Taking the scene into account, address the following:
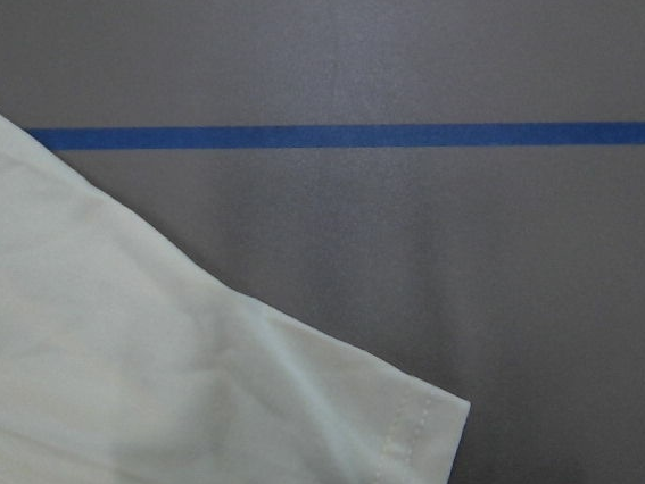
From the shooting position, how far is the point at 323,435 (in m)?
0.164

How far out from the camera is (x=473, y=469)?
164 millimetres

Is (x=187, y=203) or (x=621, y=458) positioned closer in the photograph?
(x=621, y=458)

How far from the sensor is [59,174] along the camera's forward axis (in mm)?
201

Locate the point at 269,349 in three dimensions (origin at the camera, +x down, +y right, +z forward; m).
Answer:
(0.035, -0.017, 0.172)

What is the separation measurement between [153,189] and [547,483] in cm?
16.9

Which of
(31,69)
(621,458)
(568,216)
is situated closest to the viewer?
(621,458)

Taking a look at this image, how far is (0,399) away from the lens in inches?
6.89

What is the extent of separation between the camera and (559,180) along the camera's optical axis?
0.198 m

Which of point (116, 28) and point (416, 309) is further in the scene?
point (116, 28)

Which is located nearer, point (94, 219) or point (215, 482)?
point (215, 482)

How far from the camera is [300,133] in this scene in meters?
0.208

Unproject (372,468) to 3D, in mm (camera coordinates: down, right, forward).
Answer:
(70, 15, 162)

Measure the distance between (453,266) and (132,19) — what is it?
0.174m

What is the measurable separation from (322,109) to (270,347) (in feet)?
0.322

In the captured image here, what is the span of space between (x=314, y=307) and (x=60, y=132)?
12.6 centimetres

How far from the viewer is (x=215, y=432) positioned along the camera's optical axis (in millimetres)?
169

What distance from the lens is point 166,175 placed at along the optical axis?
8.02 inches

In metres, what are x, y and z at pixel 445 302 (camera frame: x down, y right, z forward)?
(0.021, 0.043, 0.183)

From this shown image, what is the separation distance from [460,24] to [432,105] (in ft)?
0.142

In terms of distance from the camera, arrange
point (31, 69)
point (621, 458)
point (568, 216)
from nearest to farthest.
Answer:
point (621, 458), point (568, 216), point (31, 69)

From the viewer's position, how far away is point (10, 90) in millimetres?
220

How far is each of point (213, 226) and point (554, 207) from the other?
0.126m
